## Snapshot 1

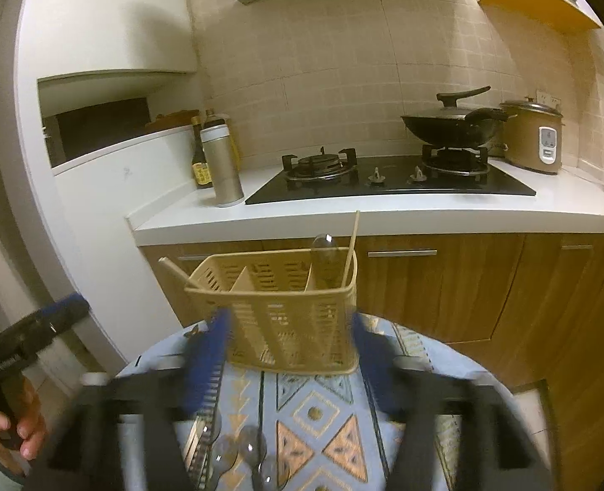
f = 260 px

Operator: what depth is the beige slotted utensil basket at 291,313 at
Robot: around 24.7 centimetres
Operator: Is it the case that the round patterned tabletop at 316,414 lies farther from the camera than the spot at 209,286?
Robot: no
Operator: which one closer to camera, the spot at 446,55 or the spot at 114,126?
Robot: the spot at 446,55
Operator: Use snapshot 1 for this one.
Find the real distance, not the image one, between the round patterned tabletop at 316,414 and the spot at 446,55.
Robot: around 114.0 centimetres
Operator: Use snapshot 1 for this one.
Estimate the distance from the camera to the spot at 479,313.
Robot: around 53.0 centimetres
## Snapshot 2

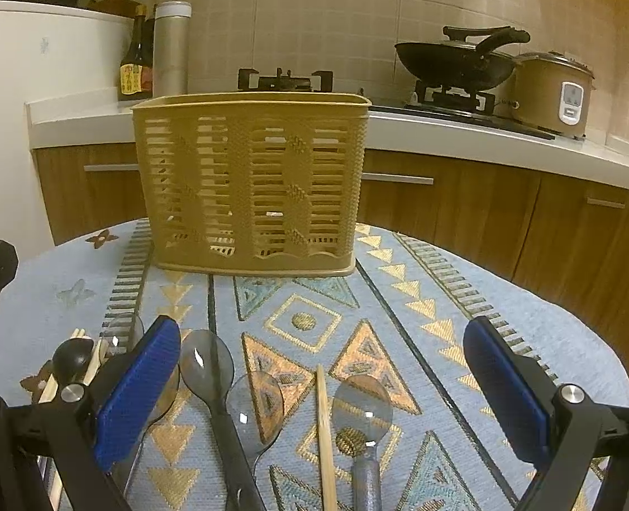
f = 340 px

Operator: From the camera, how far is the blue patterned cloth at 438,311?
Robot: around 25.9 centimetres
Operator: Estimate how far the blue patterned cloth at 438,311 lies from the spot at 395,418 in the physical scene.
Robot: around 10.8 centimetres
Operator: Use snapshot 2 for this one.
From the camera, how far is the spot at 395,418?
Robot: around 17.8 centimetres
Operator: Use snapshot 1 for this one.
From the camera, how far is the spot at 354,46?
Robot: around 74.5 centimetres
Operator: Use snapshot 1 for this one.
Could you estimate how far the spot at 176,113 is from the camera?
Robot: around 82.8 centimetres
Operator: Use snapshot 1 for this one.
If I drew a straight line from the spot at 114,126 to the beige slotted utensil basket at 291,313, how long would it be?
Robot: around 113.6 centimetres
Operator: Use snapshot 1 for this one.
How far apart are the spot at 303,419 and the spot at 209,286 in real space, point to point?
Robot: around 20.1 centimetres
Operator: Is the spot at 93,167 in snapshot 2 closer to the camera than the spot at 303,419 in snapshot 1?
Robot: no
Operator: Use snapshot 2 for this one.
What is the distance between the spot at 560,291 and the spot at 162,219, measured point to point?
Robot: around 80.6 centimetres
